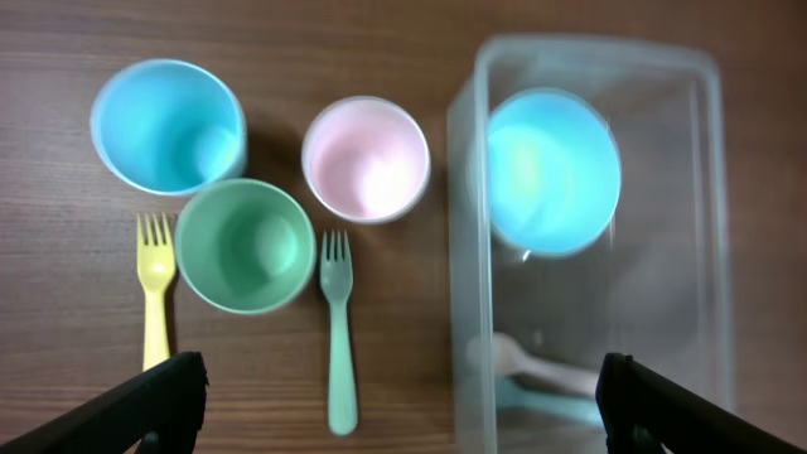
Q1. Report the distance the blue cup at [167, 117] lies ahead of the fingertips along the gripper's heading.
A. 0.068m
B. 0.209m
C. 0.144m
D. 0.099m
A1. B. 0.209m

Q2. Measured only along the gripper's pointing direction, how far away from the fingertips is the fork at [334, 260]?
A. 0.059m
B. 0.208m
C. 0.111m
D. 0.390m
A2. B. 0.208m

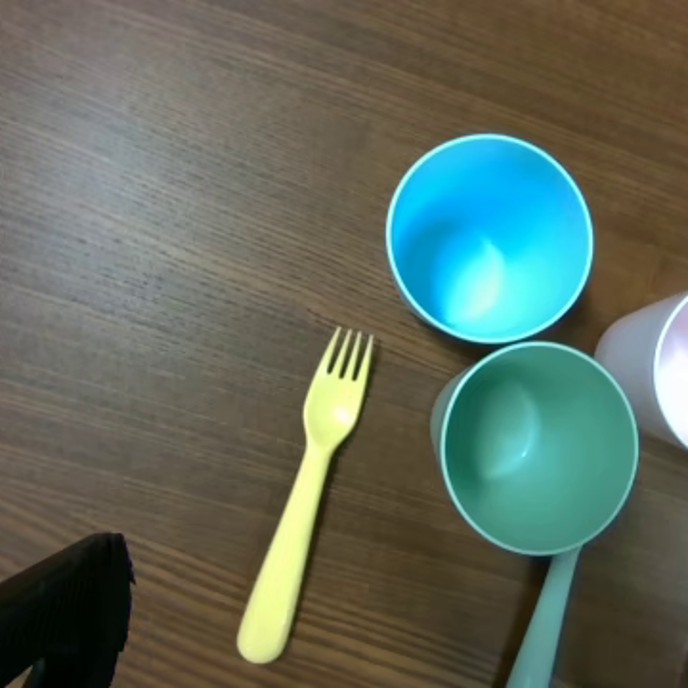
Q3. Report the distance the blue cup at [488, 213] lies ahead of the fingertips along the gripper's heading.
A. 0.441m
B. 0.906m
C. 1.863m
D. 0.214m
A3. D. 0.214m

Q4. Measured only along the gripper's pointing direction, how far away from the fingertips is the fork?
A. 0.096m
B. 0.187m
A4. B. 0.187m

